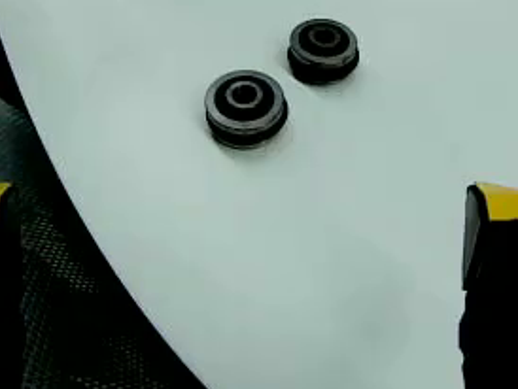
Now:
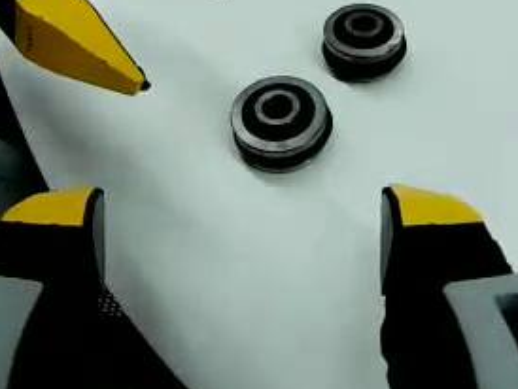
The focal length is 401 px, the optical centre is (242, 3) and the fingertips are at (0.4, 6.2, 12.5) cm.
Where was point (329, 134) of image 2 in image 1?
[284, 121]
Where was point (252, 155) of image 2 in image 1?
[219, 131]
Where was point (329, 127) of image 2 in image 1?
[285, 115]
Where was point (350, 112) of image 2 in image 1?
[305, 107]
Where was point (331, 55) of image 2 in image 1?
[294, 59]
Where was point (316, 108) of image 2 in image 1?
[275, 99]
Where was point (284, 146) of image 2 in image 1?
[246, 125]
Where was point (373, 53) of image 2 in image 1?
[329, 61]
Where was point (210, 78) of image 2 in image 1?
[188, 65]
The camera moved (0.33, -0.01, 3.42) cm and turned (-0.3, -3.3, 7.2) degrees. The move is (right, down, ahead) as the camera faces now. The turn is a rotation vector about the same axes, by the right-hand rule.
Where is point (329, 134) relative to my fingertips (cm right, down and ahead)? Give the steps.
In image 1: (284, 121)
Lens distortion: too large to triangulate
Depth ≈ 16.4 cm
Right of the camera ≈ 3.8 cm
Down from the camera ≈ 5.7 cm
From the fingertips = (right, down, depth) - fingertips = (3.8, 5.7, 16.4) - (0.4, 6.2, 12.5) = (3.4, -0.5, 3.9) cm
Between the fingers? no
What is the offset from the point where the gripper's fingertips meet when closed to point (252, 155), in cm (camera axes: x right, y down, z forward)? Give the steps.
In image 1: (219, 131)
Lens distortion: too large to triangulate
Depth ≈ 16.0 cm
Right of the camera ≈ 0.4 cm
Down from the camera ≈ 6.4 cm
From the fingertips = (right, down, depth) - fingertips = (0.4, 6.4, 16.0) - (0.4, 6.2, 12.5) = (0.0, 0.2, 3.5) cm
Between the fingers? no
